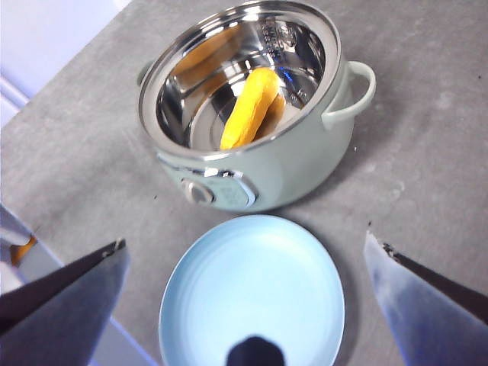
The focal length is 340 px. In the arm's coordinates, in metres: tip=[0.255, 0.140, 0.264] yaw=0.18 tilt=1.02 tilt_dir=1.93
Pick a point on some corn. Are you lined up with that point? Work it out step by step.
Corn: at (253, 107)
Spot straight below the gripper: (320, 357)
Offset right in the picture ~ -0.040 m
Offset up in the picture ~ 0.259 m
Picture right, in the arm's axes = (cos(yaw), sin(yaw)) = (cos(0.18), sin(0.18)) = (0.984, 0.179)
Picture up, in the arm's axes = (-sin(yaw), cos(yaw)) = (-0.179, 0.984)
Move = offset right * picture right + offset up * picture up = -0.040 * (0.984, 0.179) + 0.259 * (-0.179, 0.984) = (-0.086, 0.248) m
New position = tip + move = (0.255, 0.140) + (-0.086, 0.248) = (0.169, 0.388) m
Length of the move = sqrt((-0.086)**2 + 0.248**2) = 0.262 m
Lined up (within 0.02 m)? 0.262 >= 0.02, so no
